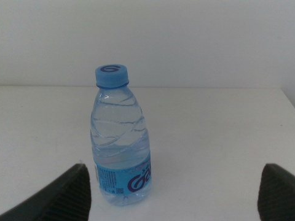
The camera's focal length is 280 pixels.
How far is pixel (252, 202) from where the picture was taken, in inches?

13.0 in

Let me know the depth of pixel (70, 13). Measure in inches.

23.1 in

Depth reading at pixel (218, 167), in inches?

15.3 in

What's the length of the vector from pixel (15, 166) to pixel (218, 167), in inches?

11.5 in

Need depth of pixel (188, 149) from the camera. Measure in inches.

17.0 in

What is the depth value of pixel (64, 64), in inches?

25.4 in

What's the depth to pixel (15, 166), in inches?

16.0 in

